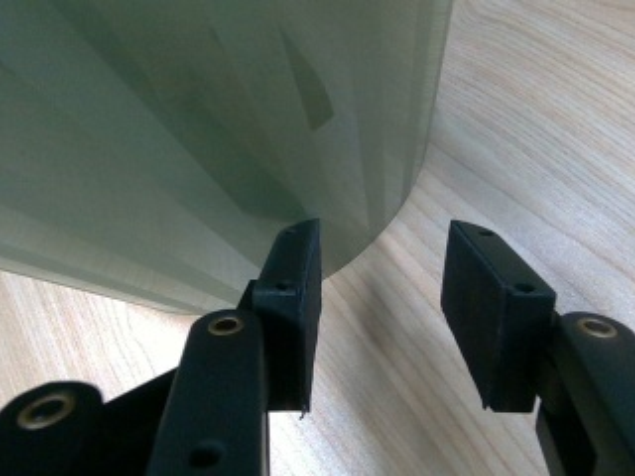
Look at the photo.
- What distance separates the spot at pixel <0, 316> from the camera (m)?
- It's roughly 0.173 m from the lens.
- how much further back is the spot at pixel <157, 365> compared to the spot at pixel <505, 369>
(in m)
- My estimate is 0.076 m.
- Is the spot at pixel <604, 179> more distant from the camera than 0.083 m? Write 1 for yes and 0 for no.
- 1
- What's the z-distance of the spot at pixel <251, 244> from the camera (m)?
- The camera is 0.100 m from the spot at pixel <251, 244>.
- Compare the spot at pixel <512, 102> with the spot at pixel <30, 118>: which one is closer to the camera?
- It looks like the spot at pixel <30, 118> is nearer.
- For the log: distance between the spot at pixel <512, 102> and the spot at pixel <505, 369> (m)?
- Around 0.123 m.
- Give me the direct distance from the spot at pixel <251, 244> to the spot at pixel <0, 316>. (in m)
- approx 0.133 m
